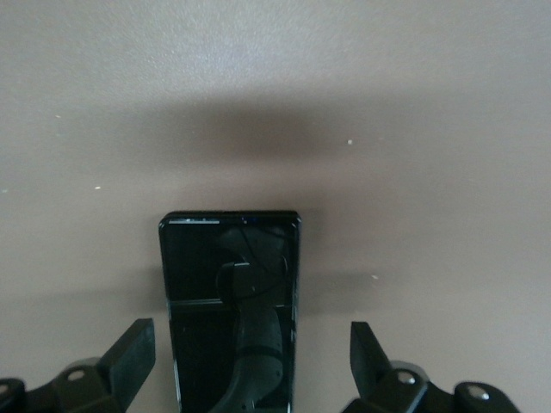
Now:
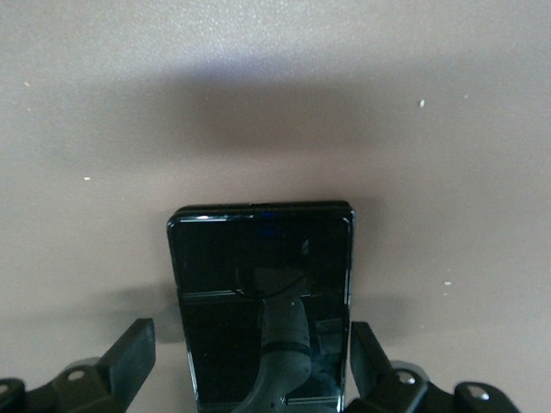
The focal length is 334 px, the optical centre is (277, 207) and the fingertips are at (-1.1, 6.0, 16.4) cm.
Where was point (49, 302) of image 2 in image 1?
[56, 285]
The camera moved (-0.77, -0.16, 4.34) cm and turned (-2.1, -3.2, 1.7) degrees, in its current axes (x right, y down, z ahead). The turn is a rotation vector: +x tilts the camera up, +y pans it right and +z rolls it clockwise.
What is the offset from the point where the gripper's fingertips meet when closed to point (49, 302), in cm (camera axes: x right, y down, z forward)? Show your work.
Same point in image 1: (56, 285)
Lens distortion: small
Without the rotation = (56, 285) rotated by (2.1, 3.2, -1.7) degrees = (86, 276)
Parallax in x = 86 - 49 = 37 px
Pixels from centre = 86 - 277 = -191 px
Depth = (focal length * move right - pixels from centre * move ahead) / parallax = (334 * (-0.77) - (-191) * 4.34) / 37 = (-257.18 - (-828.94)) / 37 = 571.76 / 37 = 15.5 cm
Right of the camera ≈ -10.7 cm
Down from the camera ≈ 4.5 cm
Offset = (right, down, depth) - fingertips = (-10.7, 4.5, 15.5) - (-1.1, 6.0, 16.4) = (-9.6, -1.5, -0.9) cm
Between the fingers? no
